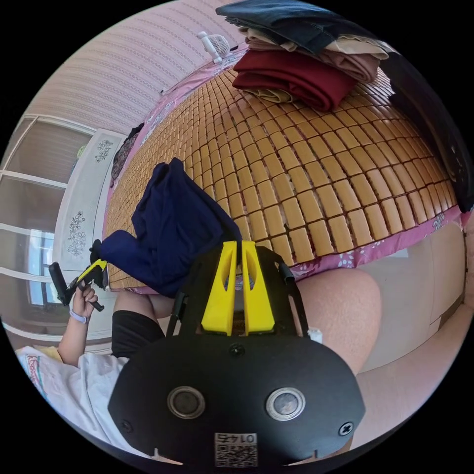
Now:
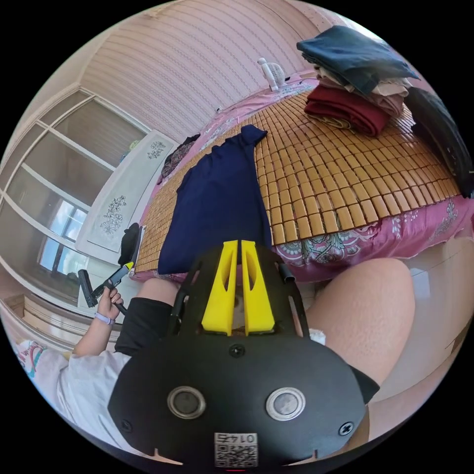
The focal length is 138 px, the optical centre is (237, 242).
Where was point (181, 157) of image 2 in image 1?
[127, 153]
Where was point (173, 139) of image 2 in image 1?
[120, 133]
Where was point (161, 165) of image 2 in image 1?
[110, 165]
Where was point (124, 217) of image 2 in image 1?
[86, 234]
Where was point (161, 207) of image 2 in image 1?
[114, 218]
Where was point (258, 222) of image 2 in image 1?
[180, 255]
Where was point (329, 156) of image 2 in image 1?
[256, 151]
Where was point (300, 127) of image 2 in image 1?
[230, 107]
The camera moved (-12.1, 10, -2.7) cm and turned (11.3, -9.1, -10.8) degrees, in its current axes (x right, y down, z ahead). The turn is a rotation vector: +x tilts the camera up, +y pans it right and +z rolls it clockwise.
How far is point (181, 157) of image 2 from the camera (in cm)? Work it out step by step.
In image 1: (127, 153)
Lens distortion: too large to triangulate
Depth ≈ 117.0 cm
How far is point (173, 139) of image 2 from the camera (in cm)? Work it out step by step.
In image 1: (120, 133)
Lens distortion: too large to triangulate
Depth ≈ 168.3 cm
